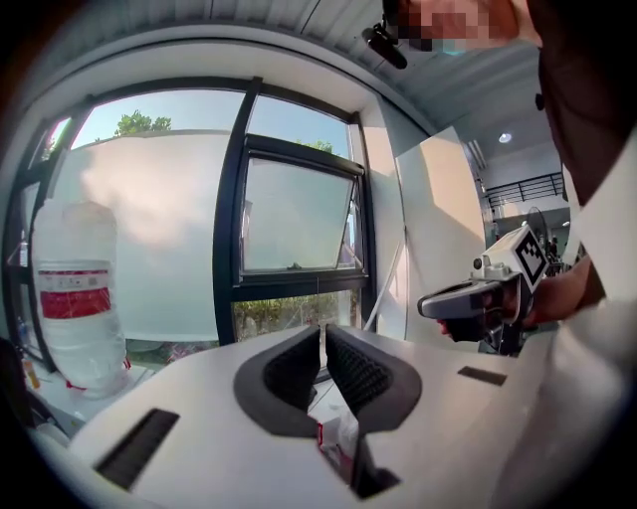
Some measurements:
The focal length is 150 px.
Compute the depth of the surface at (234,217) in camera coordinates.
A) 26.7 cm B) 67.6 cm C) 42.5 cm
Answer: B)
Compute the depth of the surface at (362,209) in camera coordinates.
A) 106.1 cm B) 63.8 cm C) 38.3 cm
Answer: A)
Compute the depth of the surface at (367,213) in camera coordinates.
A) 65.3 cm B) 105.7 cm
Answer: B)
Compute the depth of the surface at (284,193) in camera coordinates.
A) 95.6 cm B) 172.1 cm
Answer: A)
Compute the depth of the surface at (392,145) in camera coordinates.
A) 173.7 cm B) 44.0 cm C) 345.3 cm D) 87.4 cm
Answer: D)
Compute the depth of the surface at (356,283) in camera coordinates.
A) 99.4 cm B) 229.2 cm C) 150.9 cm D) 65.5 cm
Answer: A)
